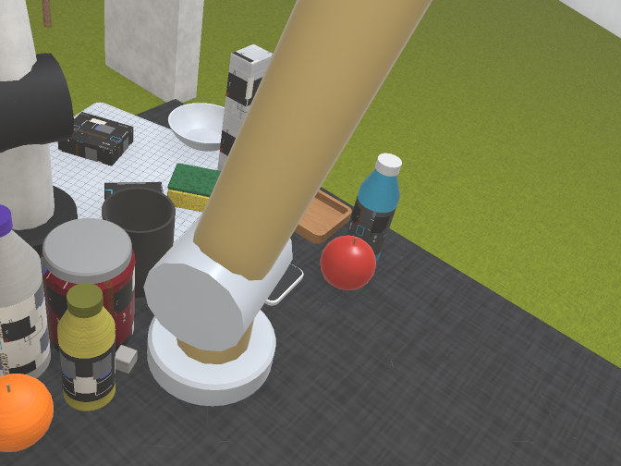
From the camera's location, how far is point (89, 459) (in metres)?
0.60

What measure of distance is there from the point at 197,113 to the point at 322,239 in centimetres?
31.9

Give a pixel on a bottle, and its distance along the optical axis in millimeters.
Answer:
(376, 203), 810 millimeters

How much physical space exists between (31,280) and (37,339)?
7.8cm

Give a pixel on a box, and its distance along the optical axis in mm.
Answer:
[98, 139], 928 mm

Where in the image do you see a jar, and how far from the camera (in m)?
[91,263], 0.611 m

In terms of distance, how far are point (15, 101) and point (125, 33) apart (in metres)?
1.75

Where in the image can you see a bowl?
(198,125)

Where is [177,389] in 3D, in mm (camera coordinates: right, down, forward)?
(-132, 156, 654)

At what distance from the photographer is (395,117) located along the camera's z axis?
2514mm

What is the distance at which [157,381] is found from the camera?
67.2 cm

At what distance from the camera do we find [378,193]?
805 millimetres

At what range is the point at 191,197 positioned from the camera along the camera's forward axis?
0.88m

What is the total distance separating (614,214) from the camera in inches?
89.88

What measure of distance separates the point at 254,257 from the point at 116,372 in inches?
8.94

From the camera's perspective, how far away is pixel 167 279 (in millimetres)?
584

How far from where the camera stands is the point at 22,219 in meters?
0.75

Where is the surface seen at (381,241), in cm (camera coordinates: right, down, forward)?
(9.2, 1.1, 85.7)
